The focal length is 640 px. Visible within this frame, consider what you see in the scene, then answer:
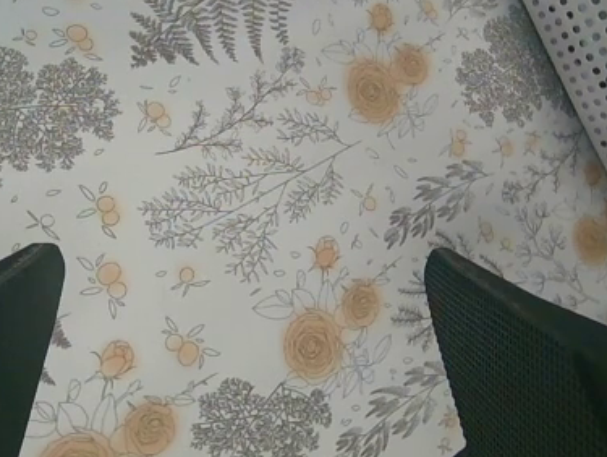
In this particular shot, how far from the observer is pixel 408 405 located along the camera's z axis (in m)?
0.409

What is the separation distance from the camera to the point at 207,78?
1.206ft

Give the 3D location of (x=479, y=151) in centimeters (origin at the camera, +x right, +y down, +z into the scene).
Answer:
(12.6, -5.6, 46.9)

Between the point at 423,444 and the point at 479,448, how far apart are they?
30.6 cm

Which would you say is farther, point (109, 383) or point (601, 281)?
point (601, 281)

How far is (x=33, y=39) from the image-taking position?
32.0cm

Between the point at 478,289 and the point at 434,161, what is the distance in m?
0.334

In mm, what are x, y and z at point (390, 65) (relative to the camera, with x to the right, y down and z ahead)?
(60, -112, 438)

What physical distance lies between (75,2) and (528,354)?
1.039 ft

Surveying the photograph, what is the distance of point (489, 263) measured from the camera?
0.458 m

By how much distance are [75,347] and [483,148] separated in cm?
31.3

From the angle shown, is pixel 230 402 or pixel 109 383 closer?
pixel 109 383

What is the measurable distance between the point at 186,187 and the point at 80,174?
0.196ft

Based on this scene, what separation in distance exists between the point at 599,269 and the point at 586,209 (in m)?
0.047

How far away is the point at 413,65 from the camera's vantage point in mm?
448

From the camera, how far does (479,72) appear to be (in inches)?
18.87

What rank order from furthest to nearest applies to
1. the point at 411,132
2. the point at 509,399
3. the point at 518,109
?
the point at 518,109 > the point at 411,132 > the point at 509,399

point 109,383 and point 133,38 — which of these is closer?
point 109,383

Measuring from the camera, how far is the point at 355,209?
40.8 cm

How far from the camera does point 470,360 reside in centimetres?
12.6

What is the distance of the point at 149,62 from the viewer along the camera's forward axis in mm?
351

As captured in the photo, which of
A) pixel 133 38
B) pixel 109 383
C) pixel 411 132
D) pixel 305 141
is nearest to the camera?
pixel 109 383

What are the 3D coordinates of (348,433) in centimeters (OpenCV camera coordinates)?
(2.6, 12.0, 38.6)
